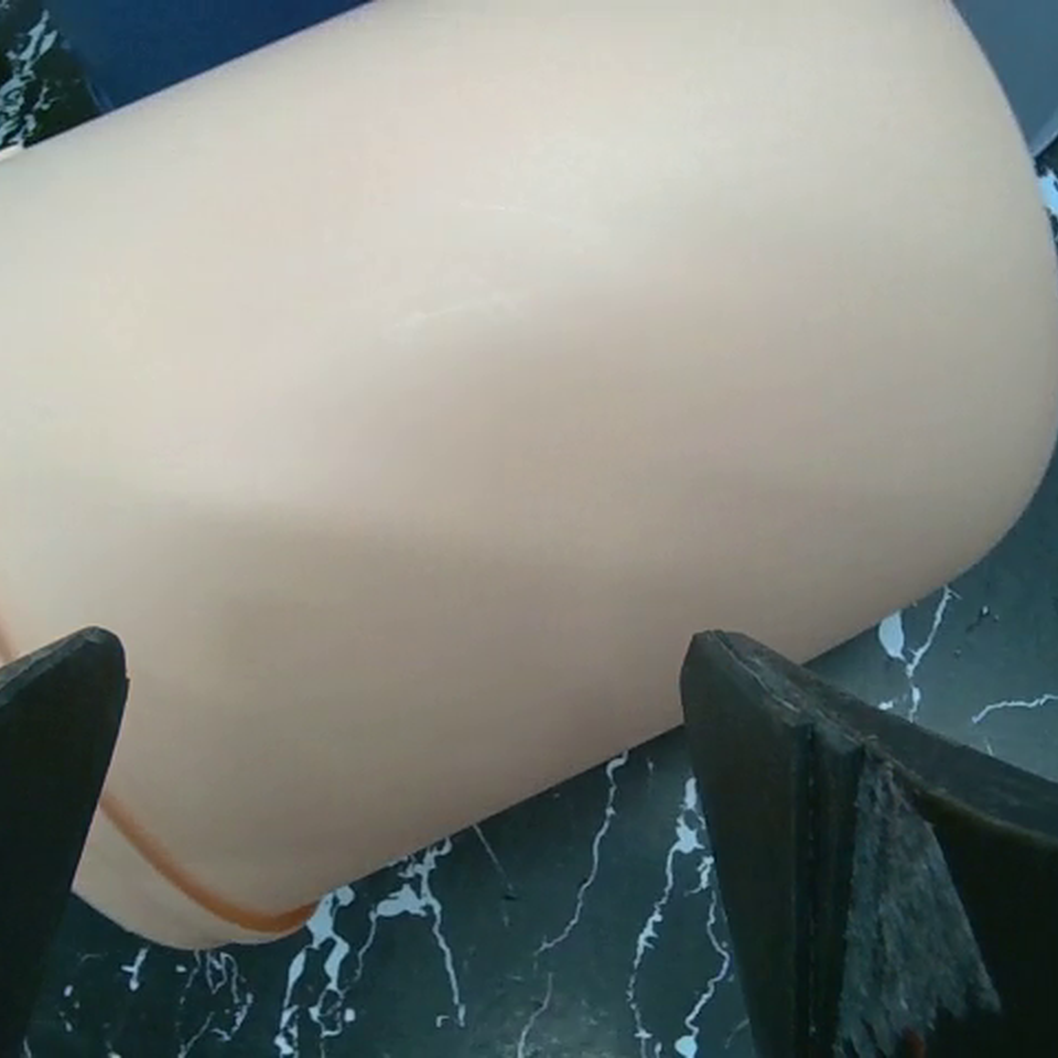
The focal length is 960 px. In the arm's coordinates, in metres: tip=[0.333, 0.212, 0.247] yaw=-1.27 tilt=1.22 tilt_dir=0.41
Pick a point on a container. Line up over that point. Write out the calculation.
Container: at (444, 419)
Going straight down, the gripper lands at: (484, 705)
Offset right in the picture: about 0.002 m
Offset up in the picture: about 0.048 m
Picture right, in the arm's axes = (cos(yaw), sin(yaw)) = (cos(-1.27), sin(-1.27)) = (0.296, -0.955)
Picture up, in the arm's axes = (-sin(yaw), cos(yaw)) = (0.955, 0.296)
Move = offset right * picture right + offset up * picture up = 0.002 * (0.296, -0.955) + 0.048 * (0.955, 0.296) = (0.046, 0.012) m
Goal = tip + move = (0.333, 0.212) + (0.046, 0.012) = (0.379, 0.224) m
Length of the move = sqrt(0.046^2 + 0.012^2) = 0.048 m
Lined up before the move (within 0.02 m)? 0.048 >= 0.02, so no
